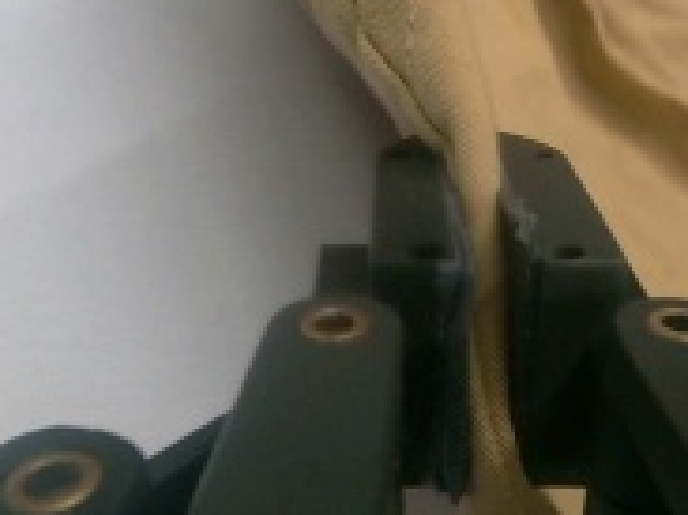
Where along the depth axis is the tan trousers at column 663, row 16, counting from the camera in centimeters? A rough figure will do. Leave out the unit.
Answer:
22
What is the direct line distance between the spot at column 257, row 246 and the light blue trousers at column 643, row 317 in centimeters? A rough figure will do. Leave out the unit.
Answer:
Not in view
